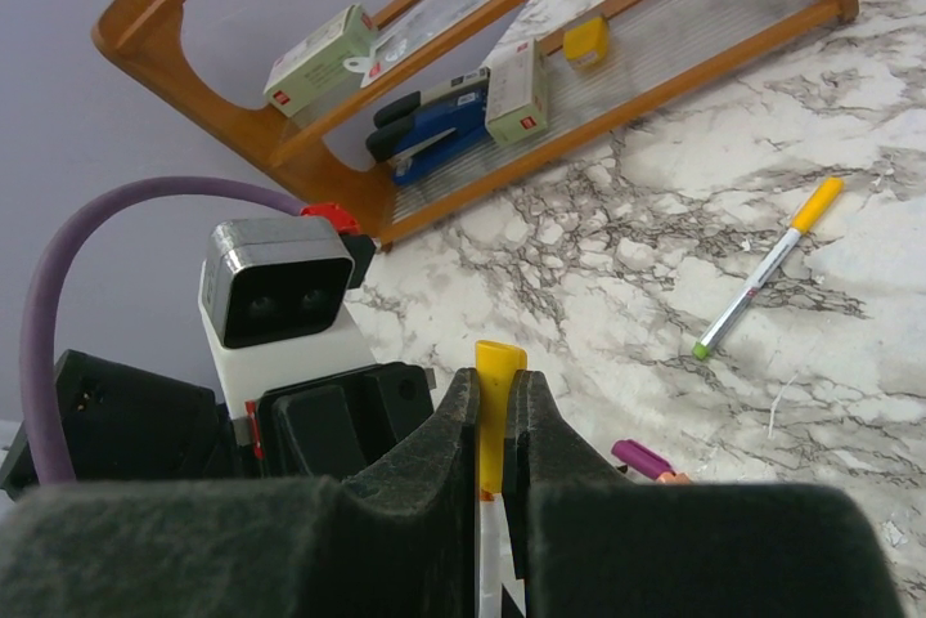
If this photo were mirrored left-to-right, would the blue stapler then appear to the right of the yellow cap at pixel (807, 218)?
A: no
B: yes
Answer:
B
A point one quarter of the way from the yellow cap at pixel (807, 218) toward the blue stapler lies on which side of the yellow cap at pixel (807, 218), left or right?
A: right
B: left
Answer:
B
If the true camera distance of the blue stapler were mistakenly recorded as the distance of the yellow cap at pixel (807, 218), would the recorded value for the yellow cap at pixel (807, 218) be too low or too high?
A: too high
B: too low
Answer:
A
